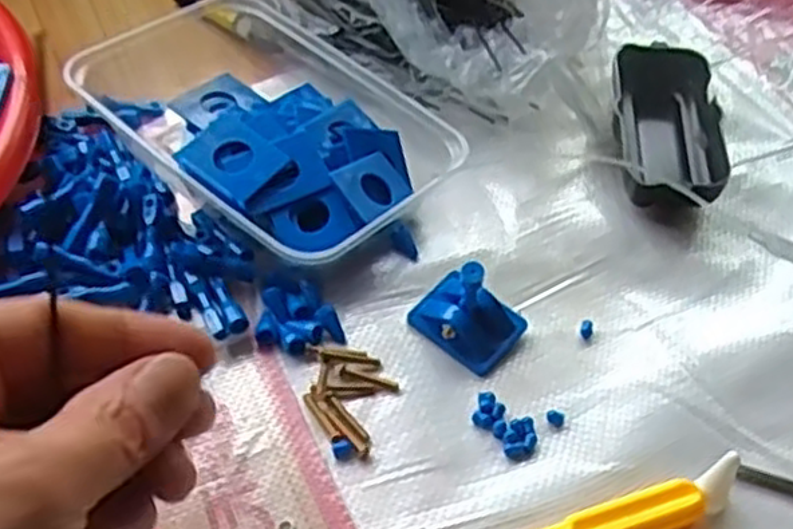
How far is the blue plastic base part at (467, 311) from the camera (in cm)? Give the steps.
Edge pixels: (434, 286), (506, 358)
Actual size ~ 4.5 cm
Apparent size = sqrt((506 - 434)**2 + (358 - 286)**2) = 102 px
Focal length ~ 880 px
Depth = focal length * actual size / apparent size = 880 * 4.5 / 102 = 38.8 cm
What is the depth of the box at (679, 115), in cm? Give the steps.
Edge pixels: (657, 45), (685, 206)
Actual size ~ 8.4 cm
Apparent size = sqrt((685 - 657)**2 + (206 - 45)**2) = 163 px
Depth = focal length * actual size / apparent size = 880 * 8.4 / 163 = 45.3 cm
